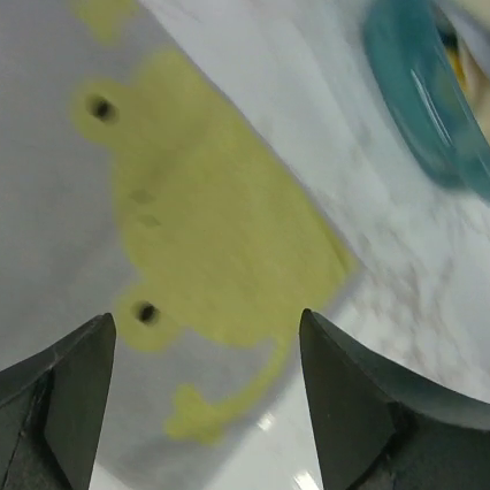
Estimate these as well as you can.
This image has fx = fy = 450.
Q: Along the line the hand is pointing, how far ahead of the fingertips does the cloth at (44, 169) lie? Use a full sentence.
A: To be level with the cloth at (44, 169), the gripper must still advance 15.1 centimetres.
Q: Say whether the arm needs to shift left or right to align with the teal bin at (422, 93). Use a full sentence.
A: The side of the gripper that the teal bin is on is the right.
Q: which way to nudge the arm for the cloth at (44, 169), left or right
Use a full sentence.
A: Relative to my fingers, the cloth at (44, 169) is on my left.
